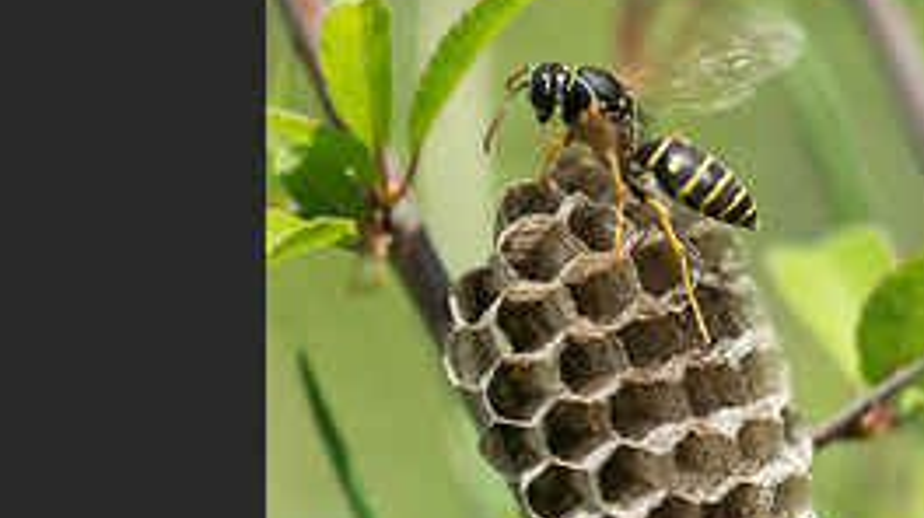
**Question:** Report the depth value at the green leaf at (470, 47). Answer in a sentence.
**Answer:** The camera is separated from the green leaf at (470, 47) by 19cm.

**Question:** camera to the spot at pixel (600, 505) distance pls
Answer in a sentence.
**Answer:** In this image, the depth of the spot at pixel (600, 505) is roughly 18cm.

**Question:** Between the spot at pixel (316, 211) and the spot at pixel (561, 376), what's the distance? Answer in a sentence.
**Answer:** The estimated distance from the spot at pixel (561, 376) to the spot at pixel (316, 211) is 2cm.

**Question:** How far from the camera would you say the paper wasp at (659, 155) is? Answer in a sentence.
**Answer:** Along the camera's viewing axis, the paper wasp at (659, 155) is 19cm out.

**Question:** Does the gap between the lens and the spot at pixel (561, 376) exceed 11cm? (yes/no)
**Answer:** yes

**Question:** Is distance camera to the spot at pixel (316, 211) smaller than 40cm? (yes/no)
**Answer:** yes

**Question:** Tell me the distance from the camera to the spot at pixel (372, 99). Answer in a sentence.
**Answer:** As far as I can tell, the spot at pixel (372, 99) is 19cm from the camera.

